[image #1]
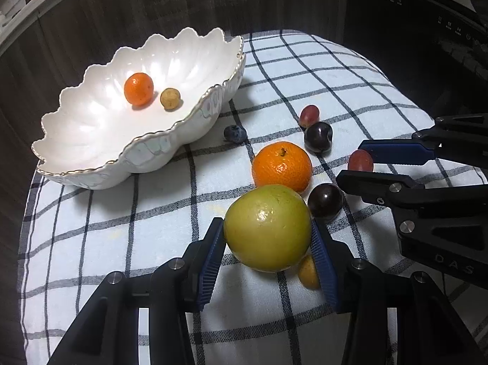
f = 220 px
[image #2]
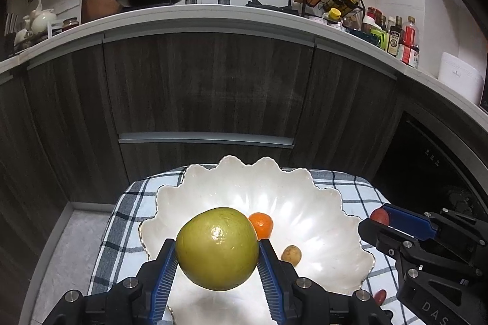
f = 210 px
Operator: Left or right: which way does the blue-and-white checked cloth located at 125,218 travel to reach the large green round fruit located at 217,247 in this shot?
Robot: Right
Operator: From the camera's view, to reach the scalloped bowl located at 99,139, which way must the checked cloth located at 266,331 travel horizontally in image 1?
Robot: Left
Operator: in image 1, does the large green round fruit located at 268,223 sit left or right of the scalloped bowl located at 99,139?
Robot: Right
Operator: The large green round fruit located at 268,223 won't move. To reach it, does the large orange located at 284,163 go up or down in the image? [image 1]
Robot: Down
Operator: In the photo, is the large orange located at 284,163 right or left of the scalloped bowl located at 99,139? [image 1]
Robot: Right
